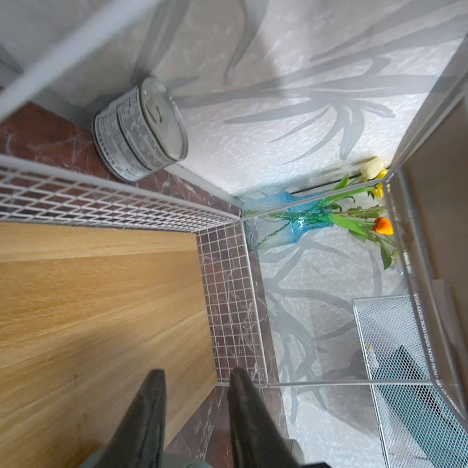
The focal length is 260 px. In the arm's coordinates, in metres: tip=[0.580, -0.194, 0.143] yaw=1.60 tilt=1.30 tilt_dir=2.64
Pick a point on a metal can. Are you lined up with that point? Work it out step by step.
Metal can: pixel (140, 139)
Where the gripper would land if lowered vertically: (15, 384)
Gap right in the picture ≈ 0.024 m
Gap up in the picture ≈ 0.177 m
Picture right, in the arm's axes = (cos(yaw), sin(yaw)) = (cos(1.60), sin(1.60)) = (-0.029, 1.000)
Picture up, in the arm's axes = (-sin(yaw), cos(yaw)) = (-1.000, -0.029)
Move = gap right · picture right + gap up · picture up = 0.024 · (-0.029, 1.000) + 0.177 · (-1.000, -0.029) = (-0.178, 0.019) m
New position = tip + move = (0.580, -0.194) + (-0.178, 0.019) = (0.402, -0.175) m
Length of the move = √((-0.178)² + 0.019²) = 0.179 m
Lined up (within 0.02 m)? 0.179 ≥ 0.02, so no
